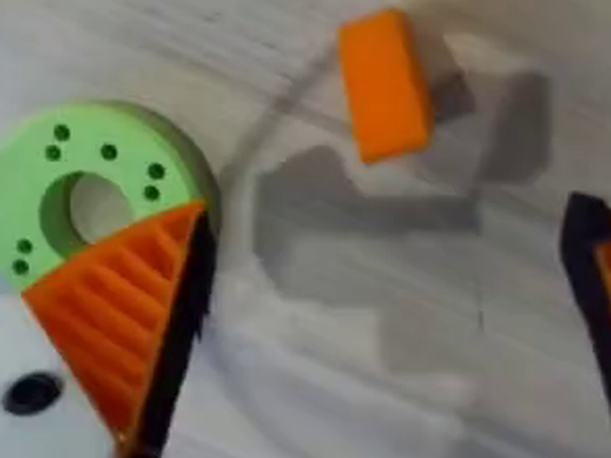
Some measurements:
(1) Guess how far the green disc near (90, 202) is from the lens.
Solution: The green disc near (90, 202) sits about 12.4 in away.
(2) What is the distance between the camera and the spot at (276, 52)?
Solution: 11.3 in.
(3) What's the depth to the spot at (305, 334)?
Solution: I'd estimate 12.4 in.
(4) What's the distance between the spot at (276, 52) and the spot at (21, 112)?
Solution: ~4.2 in
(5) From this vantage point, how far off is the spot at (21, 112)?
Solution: Looks like 12.3 in.
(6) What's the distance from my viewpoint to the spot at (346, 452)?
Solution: Roughly 12.7 in.
